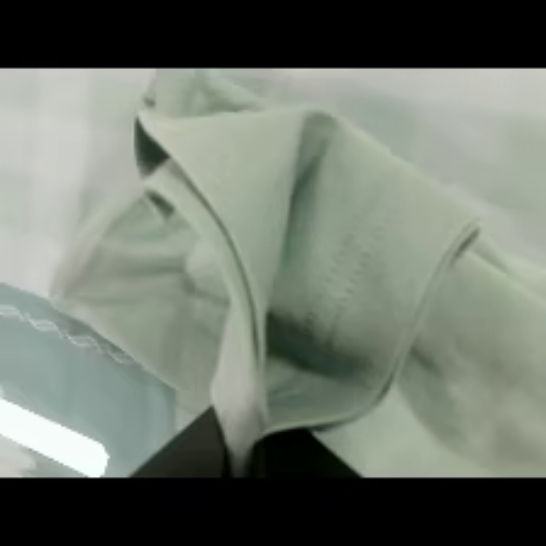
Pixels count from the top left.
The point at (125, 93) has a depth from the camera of 332 millimetres.
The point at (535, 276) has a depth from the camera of 247 millimetres.
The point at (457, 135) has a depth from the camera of 253 millimetres.
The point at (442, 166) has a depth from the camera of 257 millimetres.
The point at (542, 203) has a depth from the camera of 241 millimetres.
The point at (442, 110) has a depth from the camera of 255 millimetres.
